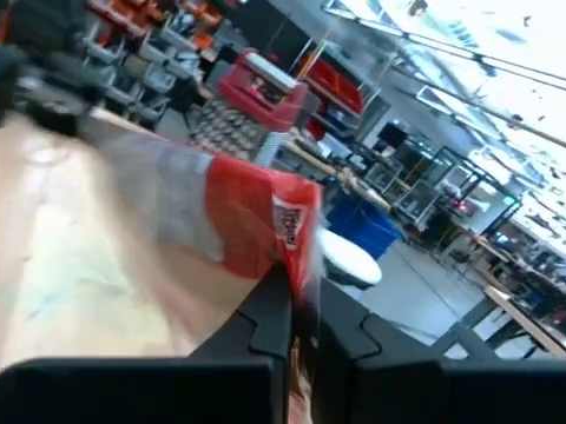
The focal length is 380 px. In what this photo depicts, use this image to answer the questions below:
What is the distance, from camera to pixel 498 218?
558.0 centimetres

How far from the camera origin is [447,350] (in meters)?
2.525

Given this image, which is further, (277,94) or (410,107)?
(410,107)

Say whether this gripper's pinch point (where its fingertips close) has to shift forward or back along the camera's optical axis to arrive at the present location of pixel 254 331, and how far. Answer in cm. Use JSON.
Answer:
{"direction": "back", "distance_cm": 4.4}

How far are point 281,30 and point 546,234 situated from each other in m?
4.291

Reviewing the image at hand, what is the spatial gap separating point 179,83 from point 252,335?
7.422 feet

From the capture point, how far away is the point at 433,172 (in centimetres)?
568.6

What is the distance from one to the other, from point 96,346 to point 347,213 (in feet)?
9.853

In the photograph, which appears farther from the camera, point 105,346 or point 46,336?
point 105,346

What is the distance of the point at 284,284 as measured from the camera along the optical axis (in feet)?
0.297

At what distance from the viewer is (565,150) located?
5.135 m

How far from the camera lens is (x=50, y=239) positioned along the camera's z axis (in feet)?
1.199

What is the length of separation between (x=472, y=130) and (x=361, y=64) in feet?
5.943

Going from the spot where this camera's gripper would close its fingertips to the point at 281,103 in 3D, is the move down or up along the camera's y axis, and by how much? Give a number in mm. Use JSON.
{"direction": "up", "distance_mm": 168}

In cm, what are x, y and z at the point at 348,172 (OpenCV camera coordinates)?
(49.2, -30.1, 297.2)

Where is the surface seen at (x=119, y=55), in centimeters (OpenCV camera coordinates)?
(-86.9, -83.1, 195.9)

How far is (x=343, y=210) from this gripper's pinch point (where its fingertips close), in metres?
3.196

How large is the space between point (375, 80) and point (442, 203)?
202.7cm

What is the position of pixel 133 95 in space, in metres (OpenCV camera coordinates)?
(-0.831, -0.646, 2.058)

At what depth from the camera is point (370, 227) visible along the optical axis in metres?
3.130

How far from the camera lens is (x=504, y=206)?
556.7 cm

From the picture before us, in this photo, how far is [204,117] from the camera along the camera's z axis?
1.831ft

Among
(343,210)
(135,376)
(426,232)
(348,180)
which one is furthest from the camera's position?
(426,232)

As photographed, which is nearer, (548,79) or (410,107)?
(548,79)

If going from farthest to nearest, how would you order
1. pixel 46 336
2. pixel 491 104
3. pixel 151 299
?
pixel 491 104 → pixel 151 299 → pixel 46 336

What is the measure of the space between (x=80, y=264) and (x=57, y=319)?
7.8 cm

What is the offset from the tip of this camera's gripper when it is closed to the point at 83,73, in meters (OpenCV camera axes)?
(-0.129, -0.108, 0.123)
